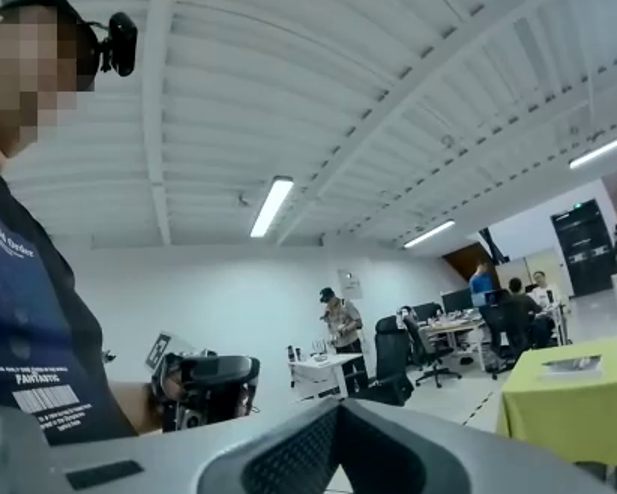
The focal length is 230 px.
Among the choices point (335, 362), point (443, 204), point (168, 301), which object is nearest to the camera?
point (335, 362)

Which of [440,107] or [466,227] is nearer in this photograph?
[440,107]

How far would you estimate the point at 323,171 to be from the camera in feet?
8.770

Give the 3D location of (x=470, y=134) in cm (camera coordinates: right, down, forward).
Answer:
(185.4, -143.5, 223.3)

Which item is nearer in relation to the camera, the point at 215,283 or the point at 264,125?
the point at 264,125

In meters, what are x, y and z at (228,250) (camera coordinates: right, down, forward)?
(-1.281, 0.027, 3.633)

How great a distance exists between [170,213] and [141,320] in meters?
1.492

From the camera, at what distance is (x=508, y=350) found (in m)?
1.840

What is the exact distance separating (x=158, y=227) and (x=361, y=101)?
3.022 meters

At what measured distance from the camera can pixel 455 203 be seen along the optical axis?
3.938m

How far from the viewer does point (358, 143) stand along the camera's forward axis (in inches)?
84.39

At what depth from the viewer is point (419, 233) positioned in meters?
4.874

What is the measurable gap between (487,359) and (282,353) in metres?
3.139

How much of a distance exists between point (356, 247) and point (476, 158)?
2.799 metres

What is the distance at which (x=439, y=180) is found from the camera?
290.9 cm

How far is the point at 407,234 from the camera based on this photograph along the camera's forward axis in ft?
16.790

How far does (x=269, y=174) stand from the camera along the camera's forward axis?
2.668 metres

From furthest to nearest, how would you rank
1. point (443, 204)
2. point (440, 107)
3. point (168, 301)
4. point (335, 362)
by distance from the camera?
point (443, 204)
point (168, 301)
point (335, 362)
point (440, 107)

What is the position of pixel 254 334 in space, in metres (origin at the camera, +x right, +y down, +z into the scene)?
(-0.841, 1.283, 3.221)

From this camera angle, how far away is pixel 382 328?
217.2cm

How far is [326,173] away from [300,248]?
1.834 meters

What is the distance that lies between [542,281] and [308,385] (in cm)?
415.7

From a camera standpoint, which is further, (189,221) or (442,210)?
(442,210)
